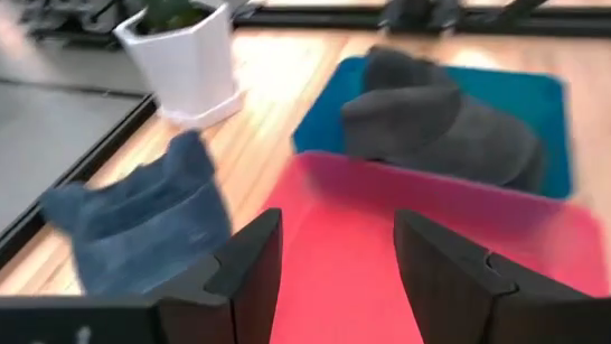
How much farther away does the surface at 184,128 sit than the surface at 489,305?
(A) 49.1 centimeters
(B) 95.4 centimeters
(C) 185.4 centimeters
(A)
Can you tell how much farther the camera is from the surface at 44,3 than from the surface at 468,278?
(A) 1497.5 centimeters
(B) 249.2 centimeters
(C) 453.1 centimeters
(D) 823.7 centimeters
(B)
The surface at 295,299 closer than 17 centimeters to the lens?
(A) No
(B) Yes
(A)
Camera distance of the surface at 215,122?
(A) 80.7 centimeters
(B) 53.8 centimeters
(B)
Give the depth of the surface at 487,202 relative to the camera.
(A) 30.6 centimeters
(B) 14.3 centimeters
(A)
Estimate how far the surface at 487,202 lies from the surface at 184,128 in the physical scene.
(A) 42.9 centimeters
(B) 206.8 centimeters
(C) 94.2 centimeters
(A)
